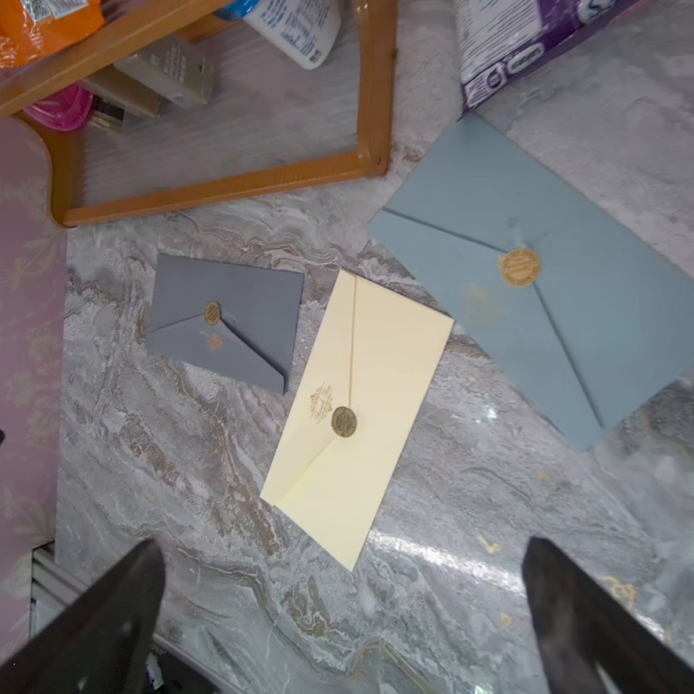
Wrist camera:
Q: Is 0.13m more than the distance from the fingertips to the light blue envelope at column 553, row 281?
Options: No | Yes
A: No
